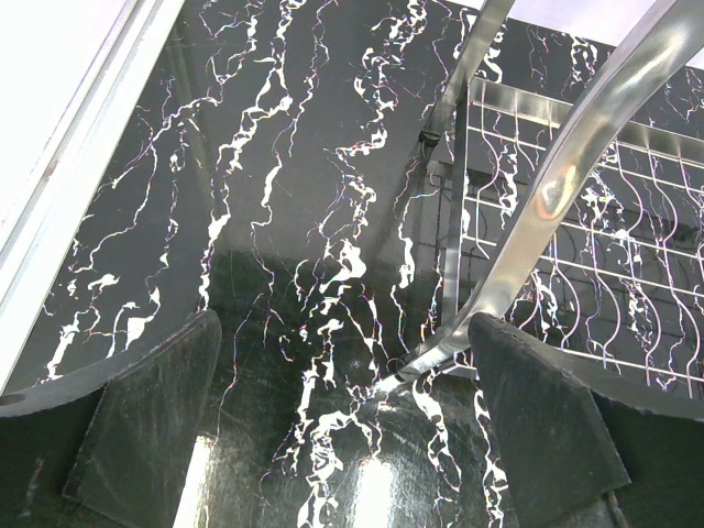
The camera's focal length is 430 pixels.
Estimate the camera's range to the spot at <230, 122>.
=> 17.1 in
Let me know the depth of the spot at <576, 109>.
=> 6.6 in
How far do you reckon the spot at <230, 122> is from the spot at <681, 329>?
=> 19.9 in
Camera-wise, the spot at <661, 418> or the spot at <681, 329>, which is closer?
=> the spot at <661, 418>
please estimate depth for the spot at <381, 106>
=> 18.9 in
